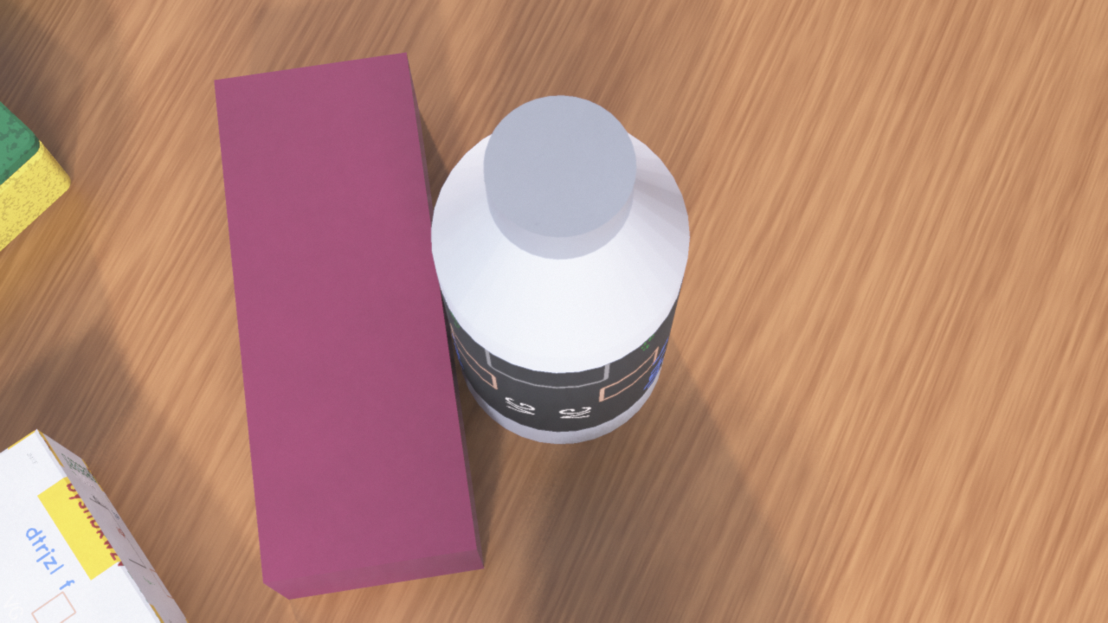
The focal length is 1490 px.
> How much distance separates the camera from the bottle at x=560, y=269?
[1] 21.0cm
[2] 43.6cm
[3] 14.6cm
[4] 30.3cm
4
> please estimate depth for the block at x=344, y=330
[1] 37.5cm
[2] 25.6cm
1
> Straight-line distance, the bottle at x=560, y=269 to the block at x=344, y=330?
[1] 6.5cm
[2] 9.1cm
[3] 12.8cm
2
